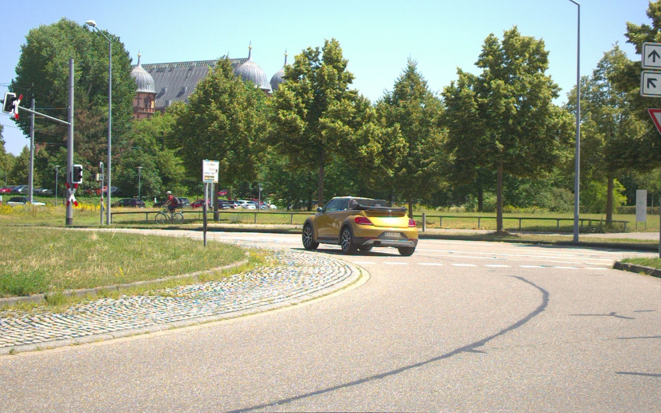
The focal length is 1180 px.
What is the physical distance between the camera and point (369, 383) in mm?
9184

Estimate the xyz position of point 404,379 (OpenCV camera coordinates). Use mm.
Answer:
(596, 1387, 9545)

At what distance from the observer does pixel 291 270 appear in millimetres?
19907

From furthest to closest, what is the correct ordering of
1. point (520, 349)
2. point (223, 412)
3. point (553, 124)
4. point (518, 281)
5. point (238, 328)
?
point (553, 124) > point (518, 281) > point (238, 328) > point (520, 349) > point (223, 412)

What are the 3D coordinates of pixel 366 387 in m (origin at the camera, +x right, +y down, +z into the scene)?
(0.27, 1.37, 8.99)

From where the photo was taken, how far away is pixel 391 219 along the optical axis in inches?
1111

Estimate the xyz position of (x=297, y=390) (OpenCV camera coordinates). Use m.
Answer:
(-0.24, 1.35, 8.73)

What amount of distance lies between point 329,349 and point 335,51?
4789 centimetres

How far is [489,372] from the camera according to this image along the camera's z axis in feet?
32.6

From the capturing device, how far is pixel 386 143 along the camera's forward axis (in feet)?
186

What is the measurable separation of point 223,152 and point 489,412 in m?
63.1

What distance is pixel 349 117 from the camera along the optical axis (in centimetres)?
5665

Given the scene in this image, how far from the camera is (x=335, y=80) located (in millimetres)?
57263

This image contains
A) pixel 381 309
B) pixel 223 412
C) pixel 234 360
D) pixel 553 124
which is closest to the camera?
pixel 223 412

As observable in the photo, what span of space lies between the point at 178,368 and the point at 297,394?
138 cm

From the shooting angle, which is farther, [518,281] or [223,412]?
[518,281]

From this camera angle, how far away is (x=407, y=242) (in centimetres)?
2818

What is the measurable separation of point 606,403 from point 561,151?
42643 millimetres

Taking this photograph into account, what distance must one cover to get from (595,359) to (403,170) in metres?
47.9

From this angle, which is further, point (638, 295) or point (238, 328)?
point (638, 295)

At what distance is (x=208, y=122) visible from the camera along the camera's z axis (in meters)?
67.9

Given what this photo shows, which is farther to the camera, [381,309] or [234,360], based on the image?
[381,309]

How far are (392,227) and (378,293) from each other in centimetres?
1122
